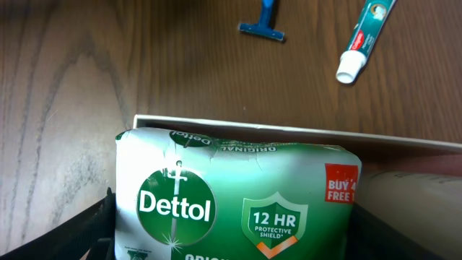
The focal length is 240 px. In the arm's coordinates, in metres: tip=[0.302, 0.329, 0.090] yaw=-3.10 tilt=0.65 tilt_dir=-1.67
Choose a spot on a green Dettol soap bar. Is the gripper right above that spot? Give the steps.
Green Dettol soap bar: pixel (225, 199)
Spot straight below the gripper: (228, 214)
Gap right in the picture: about -0.004 m
Gap up in the picture: about 0.008 m
Picture right, in the arm's axes = (cos(yaw), sin(yaw)) = (cos(-3.10), sin(-3.10)) = (-0.999, -0.042)
Picture up, in the arm's axes = (-sin(yaw), cos(yaw)) = (0.042, -0.999)
Move = gap right * picture right + gap up * picture up = -0.004 * (-0.999, -0.042) + 0.008 * (0.042, -0.999) = (0.004, -0.008) m
Target = tip + move = (0.302, 0.329) + (0.004, -0.008) = (0.306, 0.321) m
Distance to move = sqrt(0.004^2 + (-0.008)^2) = 0.009 m
Lined up (within 0.02 m)? 0.009 < 0.02, so yes
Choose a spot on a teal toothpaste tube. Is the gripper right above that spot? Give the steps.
Teal toothpaste tube: pixel (355, 55)
Spot straight below the gripper: (228, 214)
Gap right in the picture: about 0.119 m
Gap up in the picture: about 0.123 m
Picture right, in the arm's axes = (cos(yaw), sin(yaw)) = (cos(-3.10), sin(-3.10)) = (-0.999, -0.042)
Picture up, in the arm's axes = (-sin(yaw), cos(yaw)) = (0.042, -0.999)
Move = gap right * picture right + gap up * picture up = 0.119 * (-0.999, -0.042) + 0.123 * (0.042, -0.999) = (-0.114, -0.128) m
Target = tip + move = (0.302, 0.329) + (-0.114, -0.128) = (0.188, 0.201) m
Distance to move = sqrt((-0.114)^2 + (-0.128)^2) = 0.171 m
Lined up (within 0.02 m)? 0.171 >= 0.02, so no
